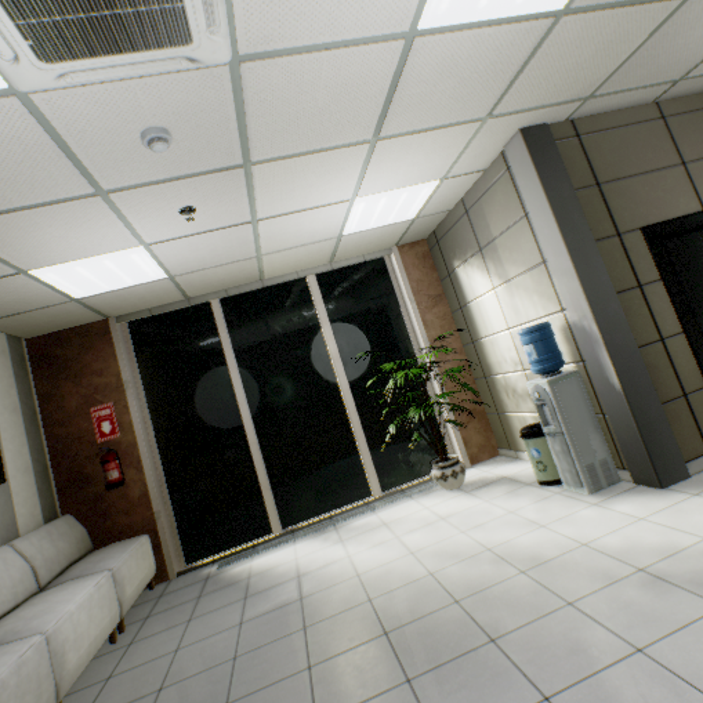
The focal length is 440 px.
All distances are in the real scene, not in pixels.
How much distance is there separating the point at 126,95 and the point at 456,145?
2726mm

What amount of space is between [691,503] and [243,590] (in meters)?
3.84

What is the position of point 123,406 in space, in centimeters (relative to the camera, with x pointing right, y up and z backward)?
(-286, -67, -561)

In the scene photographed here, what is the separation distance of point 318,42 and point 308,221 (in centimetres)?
236

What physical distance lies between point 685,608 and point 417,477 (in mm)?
4086

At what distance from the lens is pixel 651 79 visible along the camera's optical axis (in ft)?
12.2

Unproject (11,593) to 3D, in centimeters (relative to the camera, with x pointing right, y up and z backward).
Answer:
(-280, -197, -380)

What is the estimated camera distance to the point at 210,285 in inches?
221

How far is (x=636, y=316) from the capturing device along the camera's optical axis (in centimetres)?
385

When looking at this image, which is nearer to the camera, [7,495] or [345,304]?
[7,495]

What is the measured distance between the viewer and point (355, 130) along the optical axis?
312cm

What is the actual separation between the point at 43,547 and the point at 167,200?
3.66m

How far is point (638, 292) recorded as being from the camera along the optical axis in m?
3.88

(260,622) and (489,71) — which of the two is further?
(260,622)

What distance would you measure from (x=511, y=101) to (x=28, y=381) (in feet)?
19.7

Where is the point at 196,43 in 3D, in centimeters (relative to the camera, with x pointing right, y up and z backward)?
(-71, 142, -194)

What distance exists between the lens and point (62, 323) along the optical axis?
211 inches

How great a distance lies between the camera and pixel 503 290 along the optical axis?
4.98m

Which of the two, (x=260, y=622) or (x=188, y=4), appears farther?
(x=260, y=622)

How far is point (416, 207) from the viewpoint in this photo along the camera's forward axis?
16.7ft

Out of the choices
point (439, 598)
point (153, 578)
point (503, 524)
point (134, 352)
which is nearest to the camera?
point (439, 598)

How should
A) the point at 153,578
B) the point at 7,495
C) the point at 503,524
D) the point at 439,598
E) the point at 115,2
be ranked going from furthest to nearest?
the point at 153,578
the point at 7,495
the point at 503,524
the point at 439,598
the point at 115,2

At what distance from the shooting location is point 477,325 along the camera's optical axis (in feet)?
19.1
